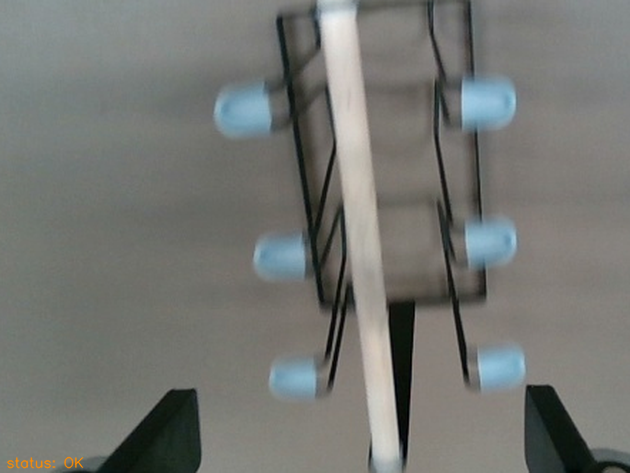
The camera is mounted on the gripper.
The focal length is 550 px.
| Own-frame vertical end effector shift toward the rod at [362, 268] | up |
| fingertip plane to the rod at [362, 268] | 7.2 cm |
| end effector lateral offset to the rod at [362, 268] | left: 0.5 cm |
